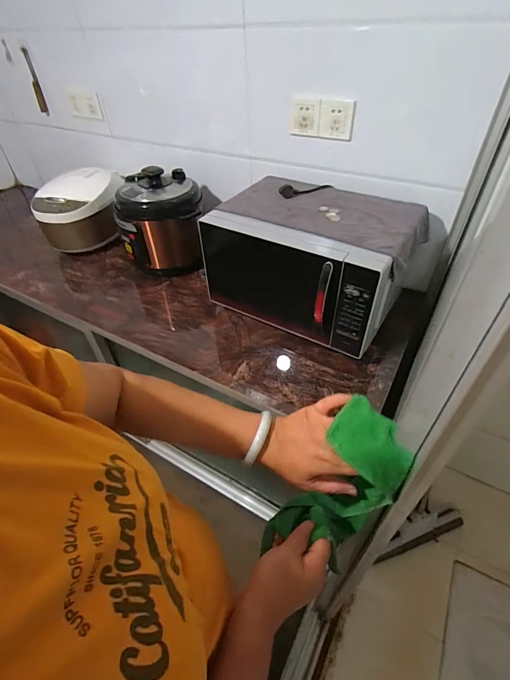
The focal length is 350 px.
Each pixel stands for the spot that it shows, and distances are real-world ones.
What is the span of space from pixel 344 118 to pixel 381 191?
0.196 meters

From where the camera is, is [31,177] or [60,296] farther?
[31,177]

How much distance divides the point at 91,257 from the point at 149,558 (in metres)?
1.211

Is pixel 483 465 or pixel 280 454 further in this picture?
pixel 483 465

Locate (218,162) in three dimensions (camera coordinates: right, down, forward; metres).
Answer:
(-0.117, -0.574, 1.122)

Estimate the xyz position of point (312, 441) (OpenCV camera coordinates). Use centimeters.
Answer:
(6.8, 12.1, 41.1)

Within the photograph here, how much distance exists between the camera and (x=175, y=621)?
253 millimetres

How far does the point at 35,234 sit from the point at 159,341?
0.993 m

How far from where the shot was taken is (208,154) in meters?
1.120

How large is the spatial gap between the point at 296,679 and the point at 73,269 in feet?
4.649

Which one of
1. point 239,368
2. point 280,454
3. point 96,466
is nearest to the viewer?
point 96,466

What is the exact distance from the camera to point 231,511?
1.342 meters

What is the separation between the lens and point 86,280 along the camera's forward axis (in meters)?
1.157

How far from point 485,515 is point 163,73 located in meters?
1.953

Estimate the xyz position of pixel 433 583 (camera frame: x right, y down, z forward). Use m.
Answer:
(0.606, 0.829, 1.179)

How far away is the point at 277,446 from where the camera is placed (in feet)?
1.417

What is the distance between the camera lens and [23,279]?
1.161 m

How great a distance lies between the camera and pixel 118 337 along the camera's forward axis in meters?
0.932

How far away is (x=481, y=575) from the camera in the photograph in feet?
3.862

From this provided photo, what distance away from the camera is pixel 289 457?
41.9 cm

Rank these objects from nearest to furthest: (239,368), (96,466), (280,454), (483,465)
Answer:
(96,466)
(280,454)
(239,368)
(483,465)

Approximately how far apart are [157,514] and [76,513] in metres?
0.074

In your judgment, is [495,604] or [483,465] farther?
[483,465]
